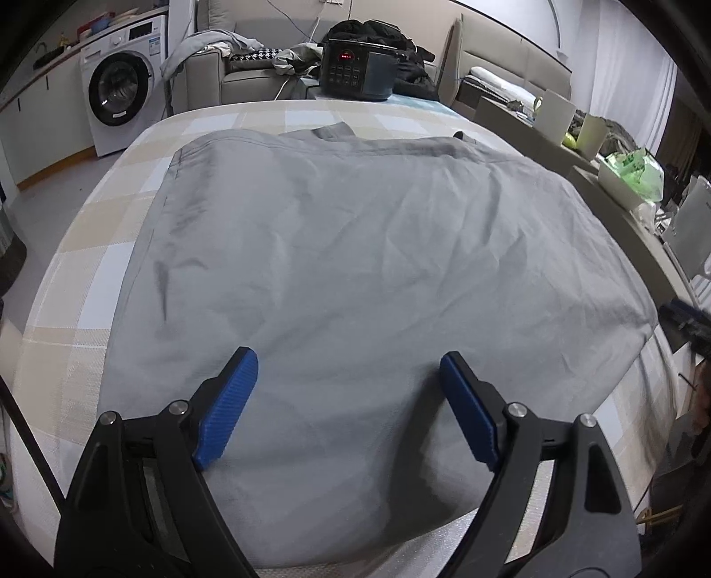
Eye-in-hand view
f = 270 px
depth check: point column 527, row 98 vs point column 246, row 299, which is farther point column 527, row 98
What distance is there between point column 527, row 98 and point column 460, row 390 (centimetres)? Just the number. 285.7
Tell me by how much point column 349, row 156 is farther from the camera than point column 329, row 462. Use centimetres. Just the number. 17.8
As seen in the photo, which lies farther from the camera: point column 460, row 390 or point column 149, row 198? point column 149, row 198
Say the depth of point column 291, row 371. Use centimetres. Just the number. 12.7
